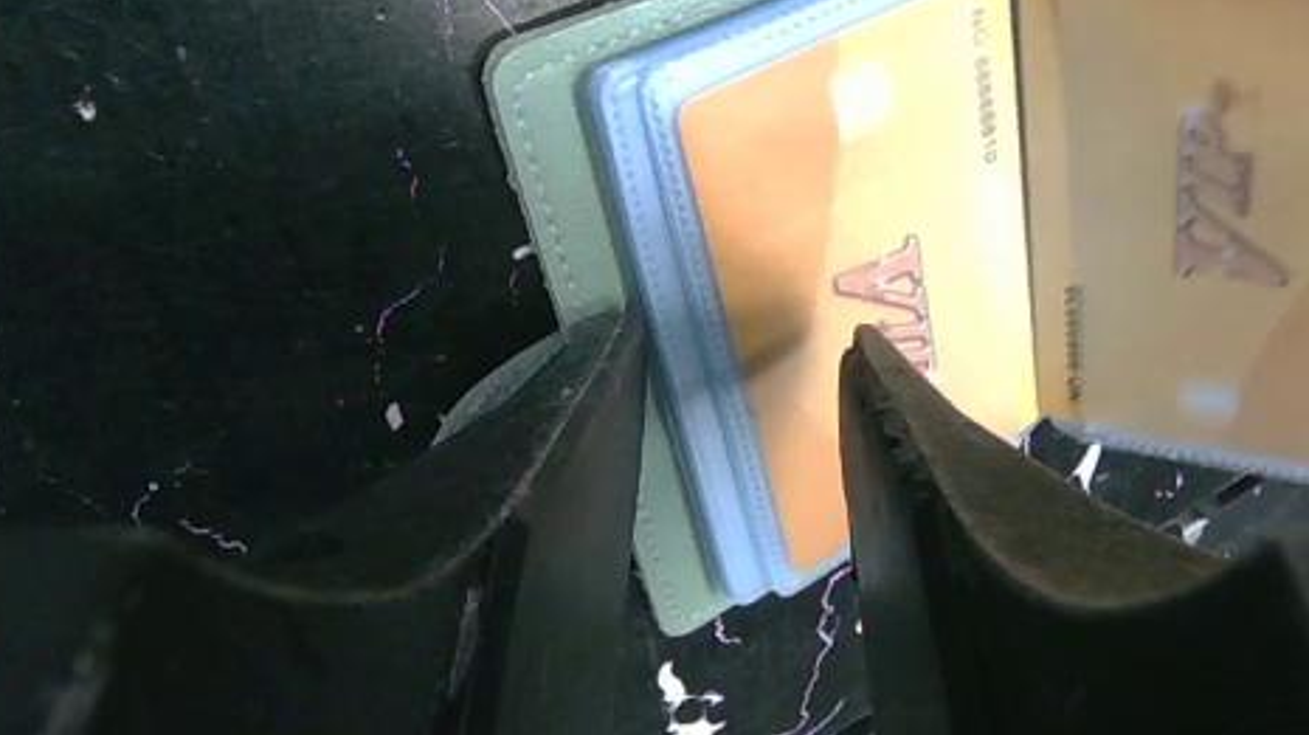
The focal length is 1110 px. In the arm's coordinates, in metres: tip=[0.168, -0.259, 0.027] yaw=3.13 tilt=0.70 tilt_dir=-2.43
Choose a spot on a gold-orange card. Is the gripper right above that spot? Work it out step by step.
Gold-orange card: pixel (857, 167)
Going straight down, the gripper lands at: (727, 336)
Offset right in the image ~ 0.020 m
Offset up in the image ~ 0.021 m
Image right, in the arm's axes = (cos(yaw), sin(yaw)) = (cos(3.13), sin(3.13)) = (-1.000, 0.012)
Image up, in the arm's axes = (-sin(yaw), cos(yaw)) = (-0.012, -1.000)
Move = offset right * image right + offset up * image up = 0.020 * (-1.000, 0.012) + 0.021 * (-0.012, -1.000) = (-0.020, -0.021) m
Target = tip + move = (0.168, -0.259) + (-0.020, -0.021) = (0.148, -0.280) m
Length of the move = sqrt((-0.020)**2 + (-0.021)**2) = 0.029 m
Lined up (within 0.02 m)? 0.029 >= 0.02, so no
